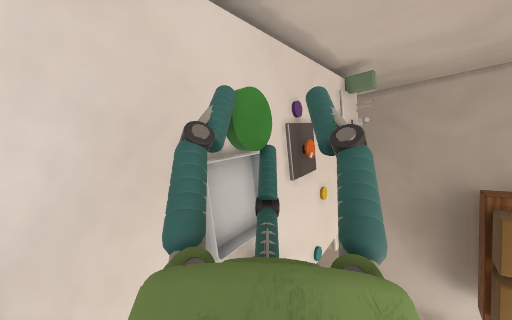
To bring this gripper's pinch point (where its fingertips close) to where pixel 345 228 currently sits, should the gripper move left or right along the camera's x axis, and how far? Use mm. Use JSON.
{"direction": "right", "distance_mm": 20}

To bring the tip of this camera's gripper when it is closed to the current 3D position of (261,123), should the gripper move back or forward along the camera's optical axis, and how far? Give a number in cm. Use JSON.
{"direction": "forward", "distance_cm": 2.2}

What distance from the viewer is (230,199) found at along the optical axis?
35.8 centimetres

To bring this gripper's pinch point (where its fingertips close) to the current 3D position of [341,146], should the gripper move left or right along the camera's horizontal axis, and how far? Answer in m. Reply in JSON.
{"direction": "right", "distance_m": 0.026}

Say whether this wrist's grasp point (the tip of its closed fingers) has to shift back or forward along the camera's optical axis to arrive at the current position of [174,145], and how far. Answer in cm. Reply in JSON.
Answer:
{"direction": "forward", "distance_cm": 15.2}

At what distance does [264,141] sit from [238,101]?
40mm

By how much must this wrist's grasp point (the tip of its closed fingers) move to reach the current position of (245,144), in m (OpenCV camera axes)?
(-0.017, 0.012, 0.008)

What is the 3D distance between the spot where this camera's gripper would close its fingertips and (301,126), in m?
0.457

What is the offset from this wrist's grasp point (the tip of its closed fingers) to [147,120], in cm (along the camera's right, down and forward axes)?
(-15.5, -3.0, 12.5)

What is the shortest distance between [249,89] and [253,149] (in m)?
0.044

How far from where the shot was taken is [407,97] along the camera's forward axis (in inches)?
60.23

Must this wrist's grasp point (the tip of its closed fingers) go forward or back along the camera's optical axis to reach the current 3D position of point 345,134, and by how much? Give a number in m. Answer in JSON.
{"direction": "back", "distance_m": 0.047}

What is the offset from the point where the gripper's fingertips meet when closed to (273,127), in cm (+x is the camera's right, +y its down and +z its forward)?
(3.5, -5.9, 34.5)

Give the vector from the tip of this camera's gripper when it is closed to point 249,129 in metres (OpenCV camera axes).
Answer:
(-0.014, 0.000, 0.011)

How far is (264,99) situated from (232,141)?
4.6 centimetres

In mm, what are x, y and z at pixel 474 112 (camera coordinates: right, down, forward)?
(1525, -331, 1314)

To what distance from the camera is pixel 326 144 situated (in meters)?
0.088

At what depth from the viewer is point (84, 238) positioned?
0.204 m

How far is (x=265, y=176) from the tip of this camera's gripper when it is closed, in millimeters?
35

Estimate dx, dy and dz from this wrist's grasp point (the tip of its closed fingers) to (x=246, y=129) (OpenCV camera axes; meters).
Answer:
(-0.016, 0.001, 0.008)
